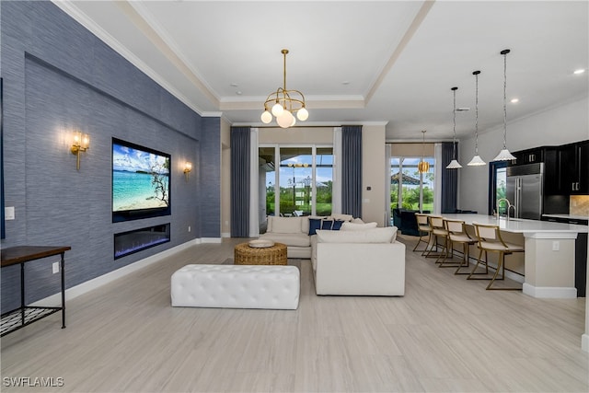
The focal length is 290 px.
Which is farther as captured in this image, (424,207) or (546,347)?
(424,207)

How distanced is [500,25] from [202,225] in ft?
21.6

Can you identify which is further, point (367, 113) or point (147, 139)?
point (367, 113)

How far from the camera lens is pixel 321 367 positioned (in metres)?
2.05

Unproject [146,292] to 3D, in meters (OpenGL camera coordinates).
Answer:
(-1.85, -1.20, -3.58)

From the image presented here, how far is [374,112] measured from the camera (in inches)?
268

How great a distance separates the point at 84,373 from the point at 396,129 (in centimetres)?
862

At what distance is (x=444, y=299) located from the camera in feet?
11.2

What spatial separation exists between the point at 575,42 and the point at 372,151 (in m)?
4.45

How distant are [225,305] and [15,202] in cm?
216

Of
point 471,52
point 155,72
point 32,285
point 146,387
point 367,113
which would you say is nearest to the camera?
point 146,387

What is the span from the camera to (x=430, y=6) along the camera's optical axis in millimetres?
3014

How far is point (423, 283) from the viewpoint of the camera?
404 cm

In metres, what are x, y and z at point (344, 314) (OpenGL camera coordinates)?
(0.52, -1.22, -2.96)

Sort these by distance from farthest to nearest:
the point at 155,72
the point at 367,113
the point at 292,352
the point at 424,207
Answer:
the point at 424,207 > the point at 367,113 > the point at 155,72 > the point at 292,352

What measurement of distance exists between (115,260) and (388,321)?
12.3 feet

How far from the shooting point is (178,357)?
216 centimetres

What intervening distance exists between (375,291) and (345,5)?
11.1 feet

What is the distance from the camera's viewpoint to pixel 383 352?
2250mm

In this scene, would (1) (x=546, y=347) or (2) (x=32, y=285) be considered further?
(2) (x=32, y=285)

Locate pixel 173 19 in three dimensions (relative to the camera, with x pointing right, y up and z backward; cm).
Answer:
(-153, 223, -361)

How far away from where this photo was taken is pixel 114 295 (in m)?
3.45

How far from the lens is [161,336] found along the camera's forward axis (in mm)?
2475
